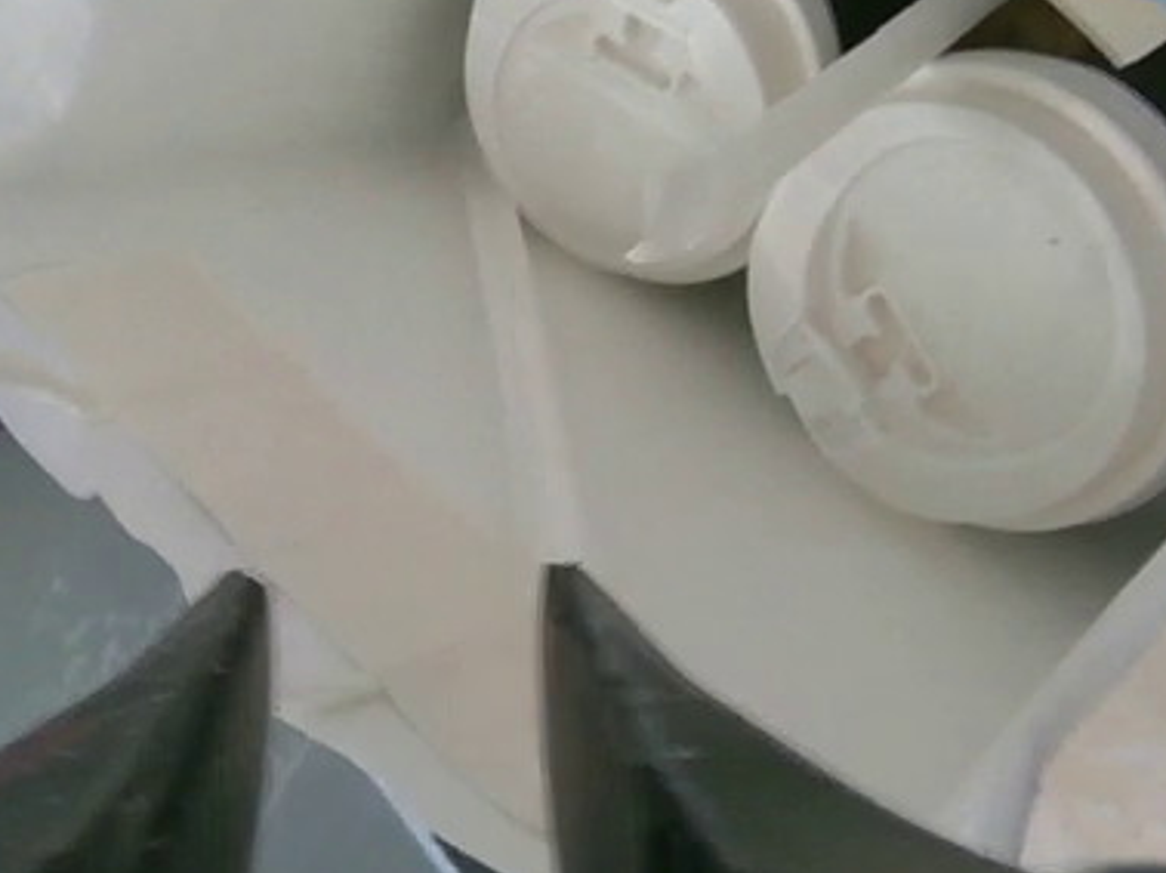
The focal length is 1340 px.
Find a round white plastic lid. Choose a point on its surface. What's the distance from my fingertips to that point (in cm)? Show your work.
Where the fingertips would meet: at (406, 591), depth: about 14.9 cm
Round white plastic lid: at (991, 245), depth: about 22.7 cm
Ahead = object depth - fingertip depth = 22.7 - 14.9 = 7.8 cm
Right of the fingertips: about 9.8 cm
Down from the fingertips: about -4.8 cm
Straight-line distance = sqrt(ahead^2 + right^2 + down^2) = sqrt(7.8^2 + 9.8^2 + (-4.8)^2) = 13.4 cm
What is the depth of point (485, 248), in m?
0.31
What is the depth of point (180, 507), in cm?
21.6
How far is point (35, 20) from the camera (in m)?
0.25
